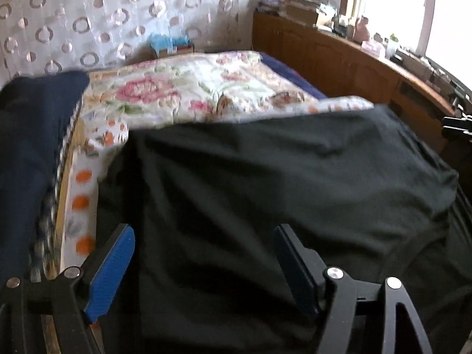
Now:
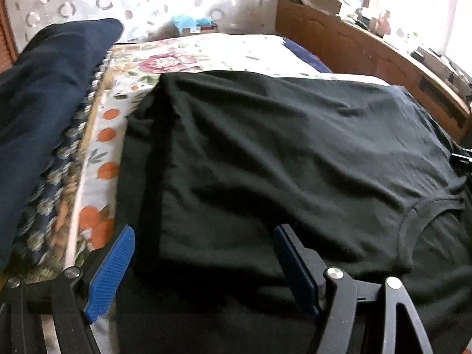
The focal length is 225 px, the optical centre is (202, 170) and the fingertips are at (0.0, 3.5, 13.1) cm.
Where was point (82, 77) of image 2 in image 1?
[46, 158]
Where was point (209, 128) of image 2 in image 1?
[180, 197]
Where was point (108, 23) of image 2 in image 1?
[73, 78]
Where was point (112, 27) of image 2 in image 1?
[77, 82]
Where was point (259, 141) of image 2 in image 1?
[232, 209]
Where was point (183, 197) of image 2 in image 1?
[158, 278]
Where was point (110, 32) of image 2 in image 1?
[75, 89]
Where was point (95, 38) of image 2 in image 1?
[58, 104]
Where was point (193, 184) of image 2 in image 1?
[167, 264]
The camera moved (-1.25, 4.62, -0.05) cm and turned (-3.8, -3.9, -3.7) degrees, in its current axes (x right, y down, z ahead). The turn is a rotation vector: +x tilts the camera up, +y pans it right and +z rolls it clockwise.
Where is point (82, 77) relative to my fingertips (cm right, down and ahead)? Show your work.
Match in image 1: (46, 158)
Lens distortion: too large to triangulate
Depth by eye ≈ 14.5 cm
Right of the camera ≈ -9.3 cm
Down from the camera ≈ -7.2 cm
Offset = (right, down, depth) - fingertips = (-9.3, -7.2, 14.5) - (0.0, 3.5, 13.1) = (-9.3, -10.7, 1.4) cm
Between the fingers? no
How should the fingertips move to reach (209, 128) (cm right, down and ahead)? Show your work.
Match in image 1: (180, 197)
Lens distortion: small
Without the rotation = (180, 197) rotated by (3.8, 3.9, 3.7) degrees = (194, 181)
Shift in y = 181 - 128 = 53 px
Pixels from centre = 181 - 170 = 11 px
Depth = (focal length · move down - pixels from centre · move ahead) / shift = (225 · 4.62 - 11 · (-0.05)) / 53 = (1039.5 - (-0.55)) / 53 = 1040.05 / 53 = 19.6 cm
Right of the camera = (x - centre x) · depth / focal length = (209 - 202) · 19.6 / 225 = 0.6 cm
Down from the camera = (y - centre y) · depth / focal length = (128 - 170) · 19.6 / 225 = -3.7 cm
Offset = (right, down, depth) - fingertips = (0.6, -3.7, 19.6) - (0.0, 3.5, 13.1) = (0.6, -7.2, 6.5) cm
Between the fingers? no
